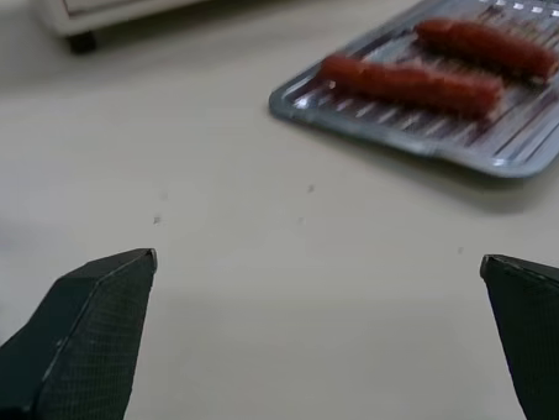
Prompt: How far is the point at 485,132 from where the picture was taken?
Response: 21.0cm

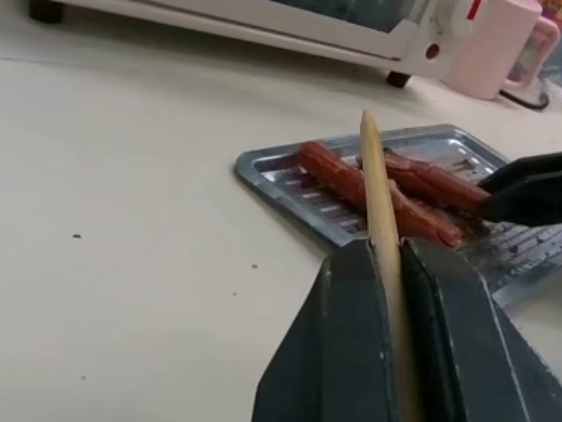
Prompt: How far is the point at 454,357 from where the picture was taken?
Response: 6.3cm

